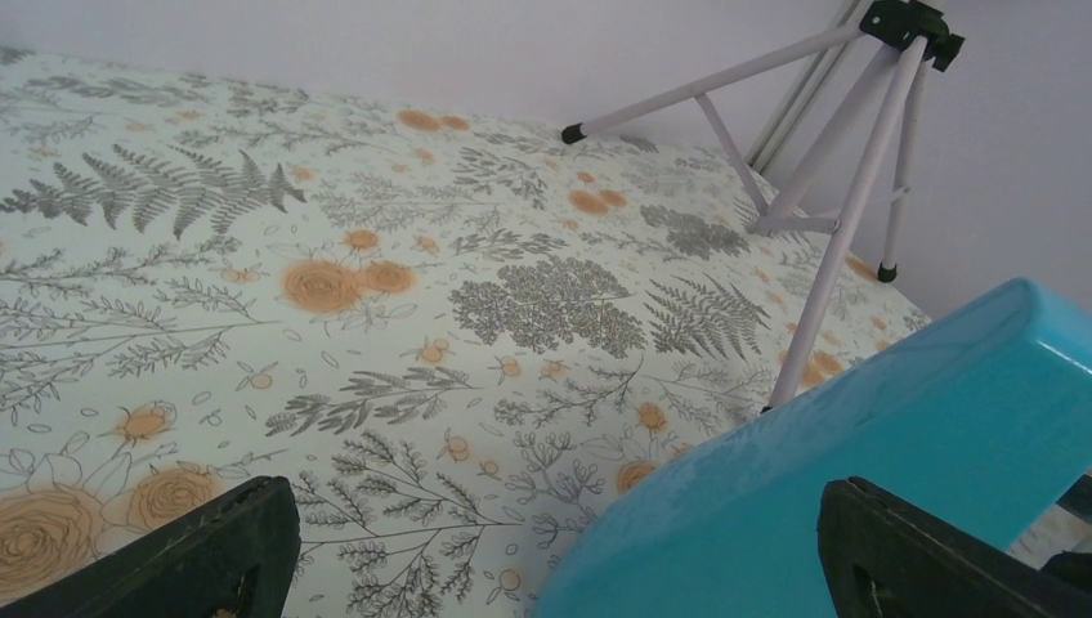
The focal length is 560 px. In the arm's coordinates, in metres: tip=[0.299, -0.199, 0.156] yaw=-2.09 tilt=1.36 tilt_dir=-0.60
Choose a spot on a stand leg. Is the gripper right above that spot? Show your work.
Stand leg: at (866, 174)
Going straight down, the gripper lands: below the image
Offset right in the image ~ 0.220 m
Offset up in the image ~ 0.296 m
Image right, in the arm's axes = (cos(yaw), sin(yaw)) = (cos(-2.09), sin(-2.09)) = (-0.496, -0.868)
Image up, in the arm's axes = (-sin(yaw), cos(yaw)) = (0.868, -0.496)
Move = offset right * image right + offset up * image up = 0.220 * (-0.496, -0.868) + 0.296 * (0.868, -0.496) = (0.148, -0.338) m
Goal = tip + move = (0.299, -0.199) + (0.148, -0.338) = (0.447, -0.537) m
Length of the move = sqrt(0.148**2 + (-0.338)**2) = 0.369 m
Lined up (within 0.02 m)? 0.369 >= 0.02, so no
